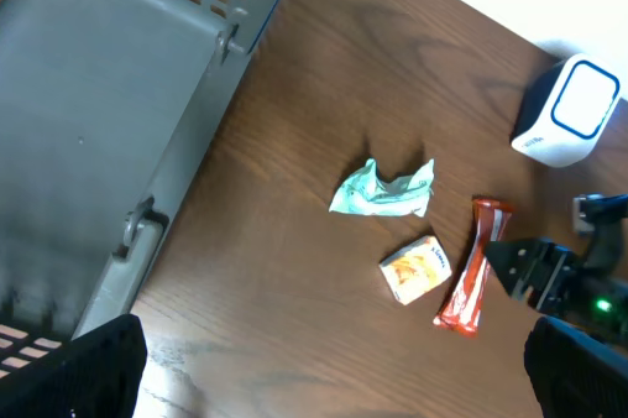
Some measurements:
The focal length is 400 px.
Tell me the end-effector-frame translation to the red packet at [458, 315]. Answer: right by 153 millimetres, down by 272 millimetres and forward by 304 millimetres
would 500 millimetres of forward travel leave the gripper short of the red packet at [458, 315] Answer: no
